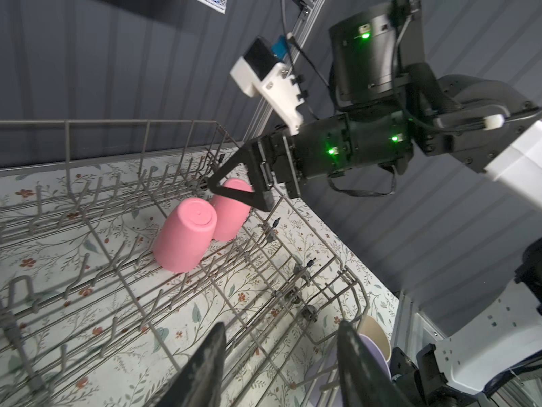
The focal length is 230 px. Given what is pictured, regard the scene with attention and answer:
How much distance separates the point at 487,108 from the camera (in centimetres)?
16.5

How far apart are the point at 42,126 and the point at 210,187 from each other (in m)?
0.39

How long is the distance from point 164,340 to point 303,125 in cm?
34.7

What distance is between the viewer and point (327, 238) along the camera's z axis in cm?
71.6

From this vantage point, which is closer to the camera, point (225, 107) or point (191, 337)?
point (191, 337)

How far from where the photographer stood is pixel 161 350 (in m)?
0.34

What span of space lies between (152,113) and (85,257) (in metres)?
0.33

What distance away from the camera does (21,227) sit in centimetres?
35.9

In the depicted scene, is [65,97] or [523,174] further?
[65,97]

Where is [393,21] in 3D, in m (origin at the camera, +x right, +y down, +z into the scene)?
(0.097, -0.134, 0.175)

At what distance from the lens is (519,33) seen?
0.44 metres

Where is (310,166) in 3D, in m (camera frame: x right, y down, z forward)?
(0.043, -0.037, 0.239)

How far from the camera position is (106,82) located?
442 millimetres

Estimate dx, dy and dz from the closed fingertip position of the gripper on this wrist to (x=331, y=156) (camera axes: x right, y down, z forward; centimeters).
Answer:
(5.8, -9.5, 13.3)

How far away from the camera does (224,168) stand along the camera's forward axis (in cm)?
23.9

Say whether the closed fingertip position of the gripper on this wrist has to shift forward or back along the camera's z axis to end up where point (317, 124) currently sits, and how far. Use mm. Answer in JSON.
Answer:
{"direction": "forward", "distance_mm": 138}

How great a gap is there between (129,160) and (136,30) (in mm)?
249

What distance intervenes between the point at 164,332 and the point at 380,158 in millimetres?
375

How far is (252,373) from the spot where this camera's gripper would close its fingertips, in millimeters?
349

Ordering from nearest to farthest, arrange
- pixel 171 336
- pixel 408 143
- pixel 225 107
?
1. pixel 408 143
2. pixel 171 336
3. pixel 225 107

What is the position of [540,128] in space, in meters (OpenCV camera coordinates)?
(0.217, -0.056, 0.173)

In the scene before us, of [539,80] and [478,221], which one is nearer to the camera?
[539,80]

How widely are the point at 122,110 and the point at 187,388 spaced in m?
0.57

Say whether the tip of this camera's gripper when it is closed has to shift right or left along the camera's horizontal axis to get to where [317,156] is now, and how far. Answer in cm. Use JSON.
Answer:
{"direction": "right", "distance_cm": 4.5}

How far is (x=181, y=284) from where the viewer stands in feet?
1.35

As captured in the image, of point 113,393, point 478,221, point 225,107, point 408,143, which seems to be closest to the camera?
point 408,143

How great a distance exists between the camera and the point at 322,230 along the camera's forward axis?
2.412 ft
